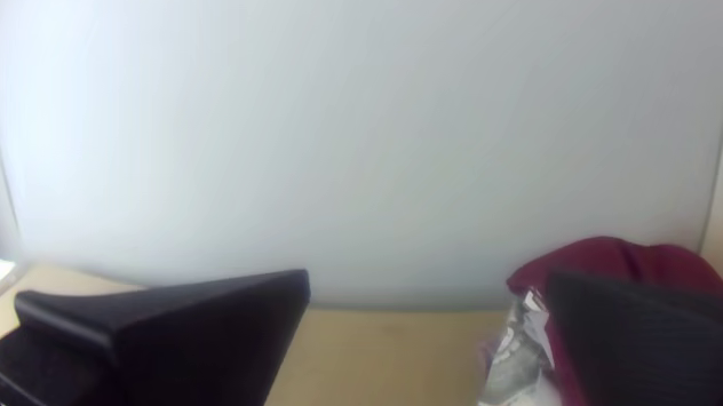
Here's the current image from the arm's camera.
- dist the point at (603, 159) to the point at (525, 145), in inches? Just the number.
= 5.6
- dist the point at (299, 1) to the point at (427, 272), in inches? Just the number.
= 19.5
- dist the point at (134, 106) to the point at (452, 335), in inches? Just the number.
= 27.0
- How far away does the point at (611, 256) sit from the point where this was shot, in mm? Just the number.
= 310
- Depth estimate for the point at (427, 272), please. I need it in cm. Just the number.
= 67.5
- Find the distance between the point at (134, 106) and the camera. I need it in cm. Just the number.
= 65.2
